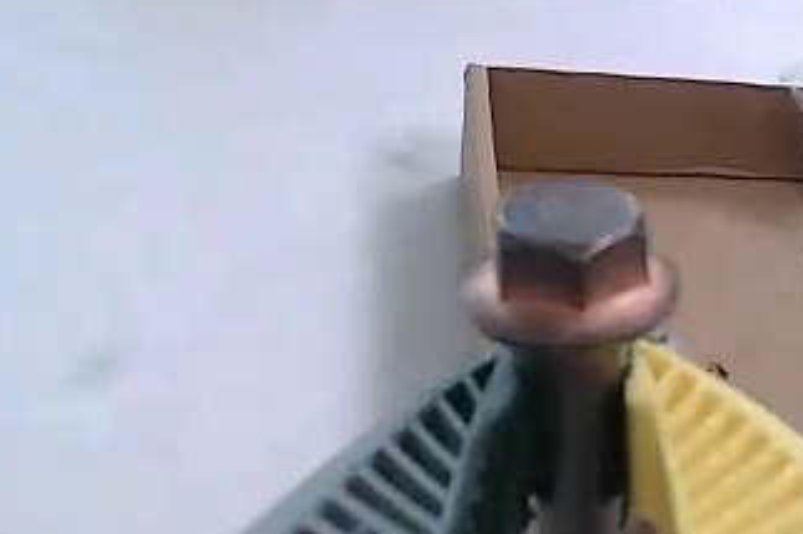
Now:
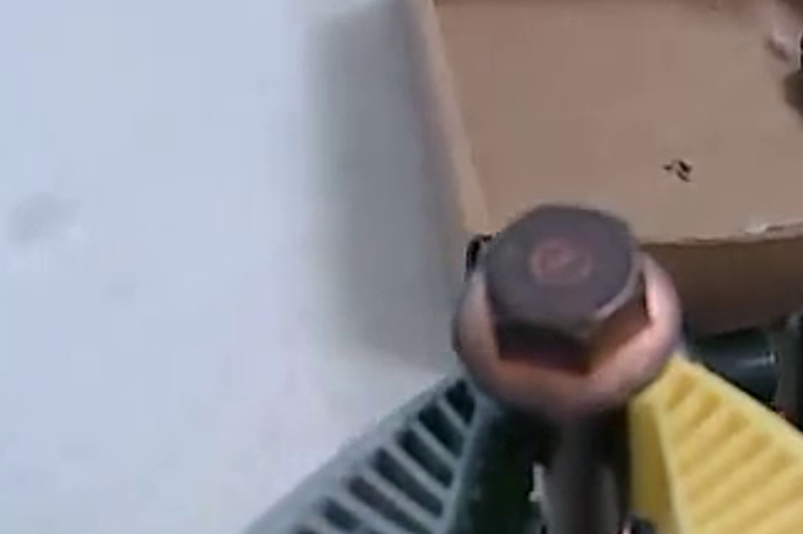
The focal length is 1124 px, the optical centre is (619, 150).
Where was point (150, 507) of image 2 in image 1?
out of view
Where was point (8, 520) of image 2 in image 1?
out of view
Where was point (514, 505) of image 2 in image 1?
on the gripper
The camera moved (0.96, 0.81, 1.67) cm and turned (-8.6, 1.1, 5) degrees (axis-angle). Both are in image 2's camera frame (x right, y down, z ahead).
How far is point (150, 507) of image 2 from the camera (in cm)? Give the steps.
Match in image 1: out of view, so can't triangulate
Depth ≈ 23.7 cm
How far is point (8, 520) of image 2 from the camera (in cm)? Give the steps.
Match in image 1: out of view, so can't triangulate
Depth ≈ 23.1 cm
